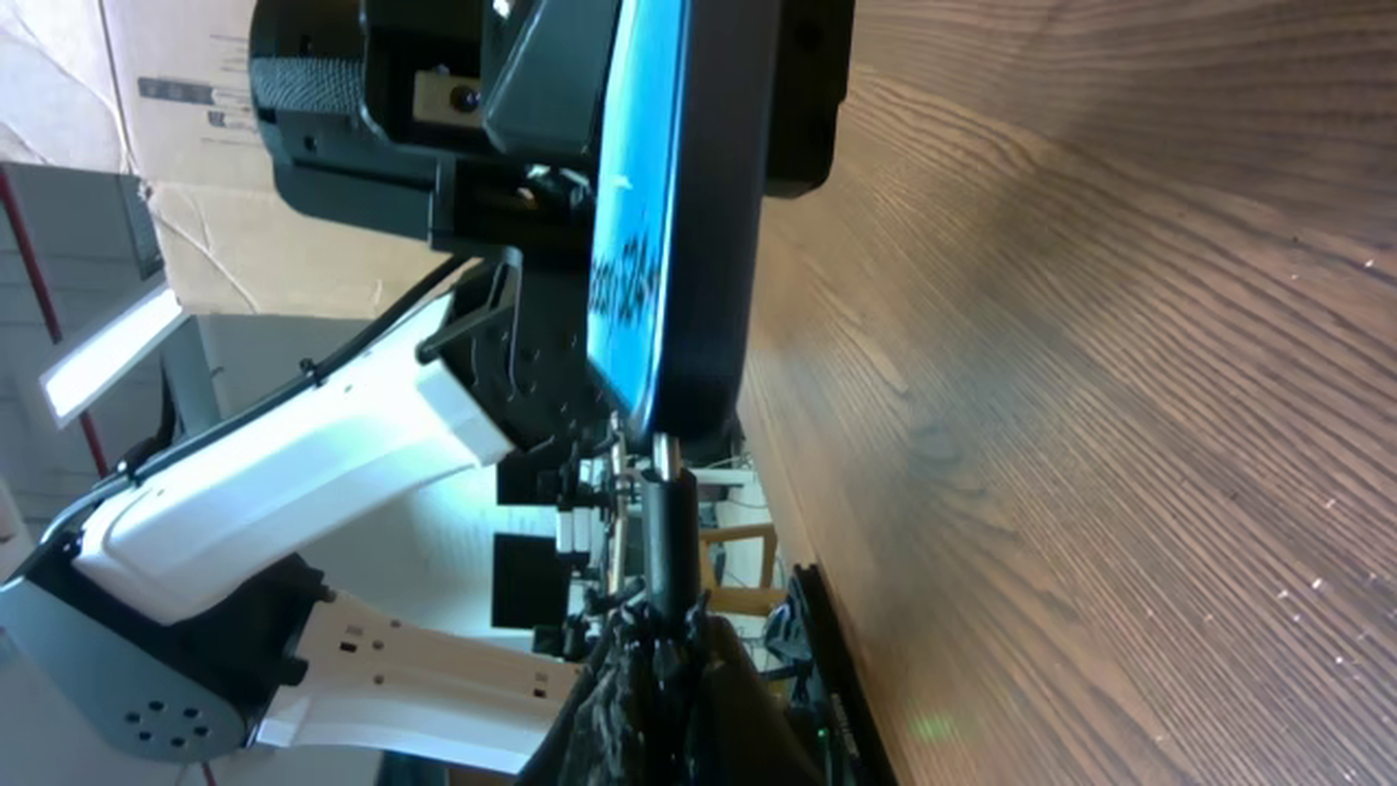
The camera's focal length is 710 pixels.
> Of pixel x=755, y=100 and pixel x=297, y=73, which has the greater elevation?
Pixel x=297, y=73
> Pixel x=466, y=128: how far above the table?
23.2 cm
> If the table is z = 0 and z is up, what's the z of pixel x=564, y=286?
20.9 cm
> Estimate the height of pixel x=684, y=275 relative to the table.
20.0 cm
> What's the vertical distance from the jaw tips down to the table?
19.1 cm
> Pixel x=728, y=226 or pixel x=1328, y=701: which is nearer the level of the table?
Pixel x=1328, y=701
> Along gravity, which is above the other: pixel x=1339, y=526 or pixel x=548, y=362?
Pixel x=548, y=362
